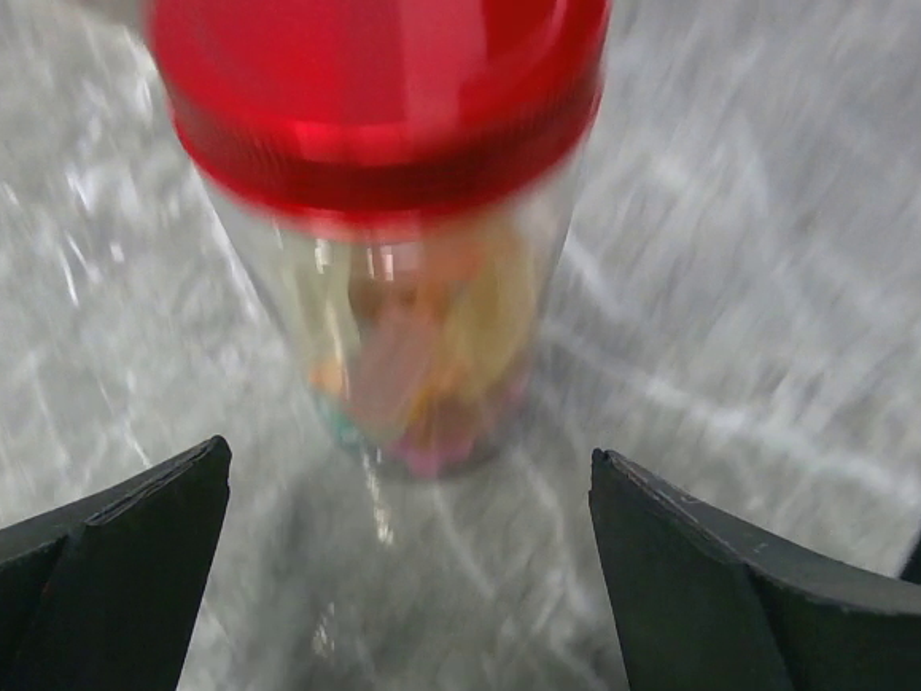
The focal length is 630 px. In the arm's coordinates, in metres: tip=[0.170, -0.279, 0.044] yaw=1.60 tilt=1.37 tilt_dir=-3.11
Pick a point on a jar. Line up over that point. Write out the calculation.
Jar: pixel (384, 147)
Spot straight below the gripper: (408, 460)
Offset right in the picture ~ 0.001 m
Offset up in the picture ~ 0.002 m
Picture right, in the arm's axes = (cos(yaw), sin(yaw)) = (cos(1.60), sin(1.60)) = (-0.029, 1.000)
Picture up, in the arm's axes = (-sin(yaw), cos(yaw)) = (-1.000, -0.029)
Move = offset right * picture right + offset up * picture up = 0.001 * (-0.029, 1.000) + 0.002 * (-1.000, -0.029) = (-0.002, 0.001) m
Target = tip + move = (0.170, -0.279) + (-0.002, 0.001) = (0.168, -0.278) m
Distance to move = sqrt((-0.002)**2 + 0.001**2) = 0.002 m
Lined up to begin with (within 0.02 m)? 0.002 < 0.02, so yes
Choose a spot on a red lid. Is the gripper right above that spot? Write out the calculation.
Red lid: pixel (349, 112)
Spot straight below the gripper: (408, 460)
Offset right in the picture ~ -0.003 m
Offset up in the picture ~ 0.005 m
Picture right, in the arm's axes = (cos(yaw), sin(yaw)) = (cos(1.60), sin(1.60)) = (-0.029, 1.000)
Picture up, in the arm's axes = (-sin(yaw), cos(yaw)) = (-1.000, -0.029)
Move = offset right * picture right + offset up * picture up = -0.003 * (-0.029, 1.000) + 0.005 * (-1.000, -0.029) = (-0.005, -0.003) m
Target = tip + move = (0.170, -0.279) + (-0.005, -0.003) = (0.165, -0.282) m
Distance to move = sqrt((-0.005)**2 + (-0.003)**2) = 0.006 m
Lined up (within 0.02 m)? 0.006 < 0.02, so yes
